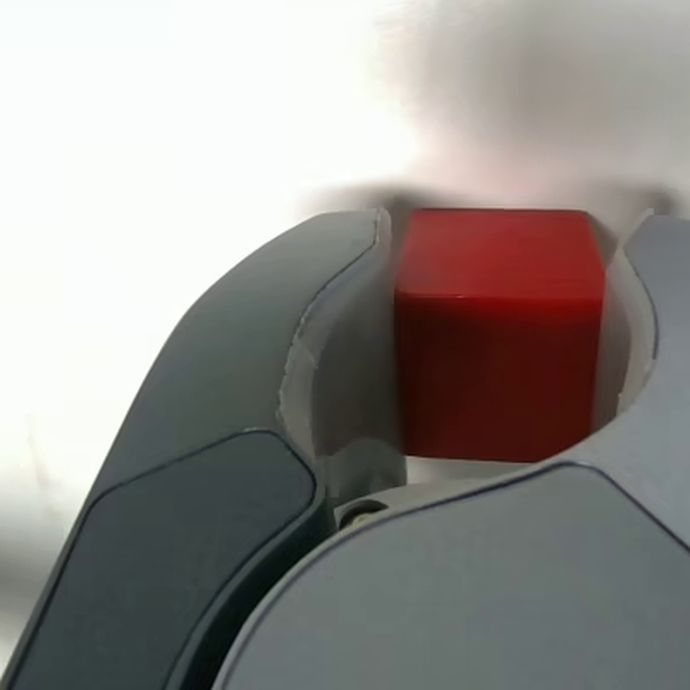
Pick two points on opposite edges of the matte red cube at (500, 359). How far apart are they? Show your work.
Physical size ≈ 5.6 cm
Endpoints: (500, 210), (500, 460)
Size in the image = 460 - 210 = 250 px
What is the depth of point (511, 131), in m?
0.15
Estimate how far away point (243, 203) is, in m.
0.17
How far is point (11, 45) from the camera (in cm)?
15.7
